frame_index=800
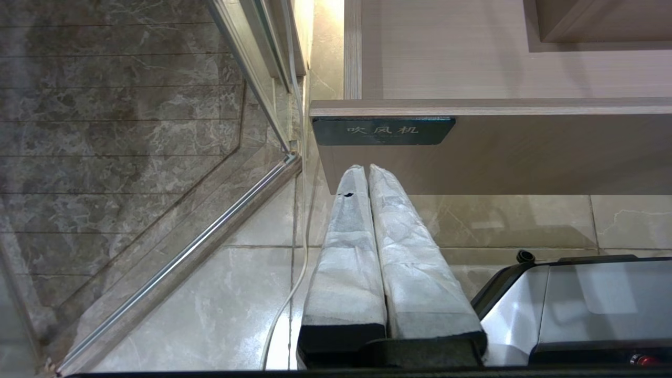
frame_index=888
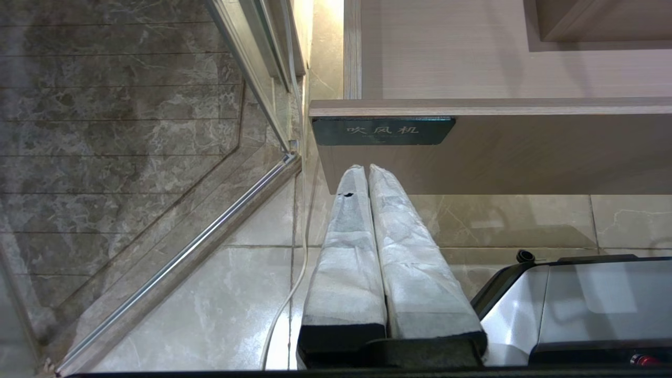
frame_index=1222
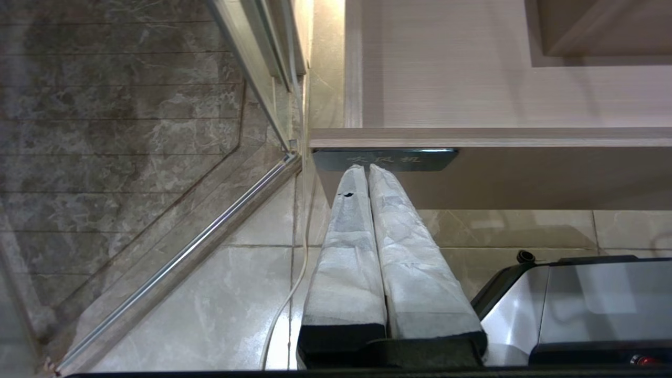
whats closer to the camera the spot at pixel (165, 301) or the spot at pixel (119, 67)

The spot at pixel (165, 301)

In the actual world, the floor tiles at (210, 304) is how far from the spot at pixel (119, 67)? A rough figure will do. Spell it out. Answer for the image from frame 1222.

Fifty-two centimetres

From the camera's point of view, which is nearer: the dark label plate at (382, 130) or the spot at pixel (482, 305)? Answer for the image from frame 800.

The dark label plate at (382, 130)

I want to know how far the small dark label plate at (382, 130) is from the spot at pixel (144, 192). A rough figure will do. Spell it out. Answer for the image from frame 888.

Fifty-five centimetres

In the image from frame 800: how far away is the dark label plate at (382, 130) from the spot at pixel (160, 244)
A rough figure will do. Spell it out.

Fifty-one centimetres

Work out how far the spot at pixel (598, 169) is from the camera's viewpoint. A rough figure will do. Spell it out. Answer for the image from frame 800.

Thirty-three centimetres

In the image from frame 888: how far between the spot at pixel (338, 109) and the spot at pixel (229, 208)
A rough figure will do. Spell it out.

Forty-four centimetres

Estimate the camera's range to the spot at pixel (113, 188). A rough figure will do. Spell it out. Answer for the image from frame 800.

Sixty-four centimetres

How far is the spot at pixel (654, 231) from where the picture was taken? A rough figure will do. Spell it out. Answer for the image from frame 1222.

Sixty-one centimetres

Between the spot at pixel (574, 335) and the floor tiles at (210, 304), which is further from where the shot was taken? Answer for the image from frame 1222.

The floor tiles at (210, 304)

